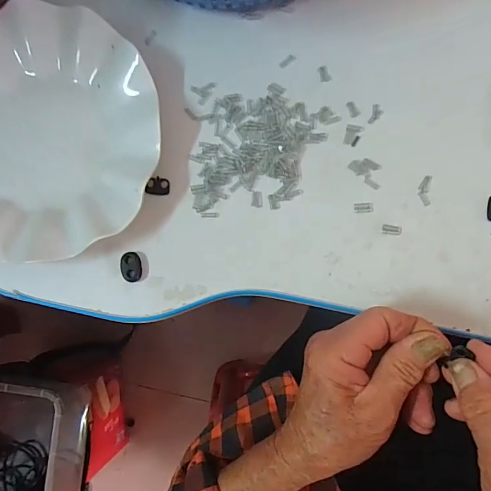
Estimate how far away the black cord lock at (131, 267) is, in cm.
29.8
